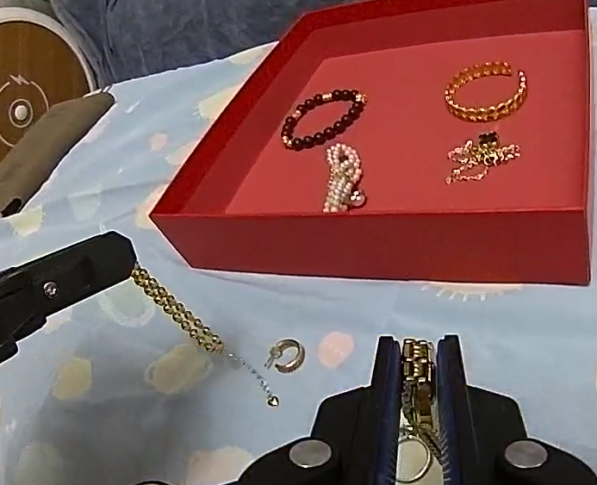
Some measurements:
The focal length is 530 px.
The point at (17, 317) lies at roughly 13.3 cm from the camera.
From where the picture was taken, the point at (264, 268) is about 29.8 cm away.
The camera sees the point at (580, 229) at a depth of 18.3 cm.
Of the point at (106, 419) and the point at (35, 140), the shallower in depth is the point at (106, 419).
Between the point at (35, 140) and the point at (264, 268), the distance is 48.8 cm.
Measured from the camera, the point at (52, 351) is 34.4 cm away.
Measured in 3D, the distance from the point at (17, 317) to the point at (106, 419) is 17.0 cm.
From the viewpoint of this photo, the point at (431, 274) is 24.3 cm away.
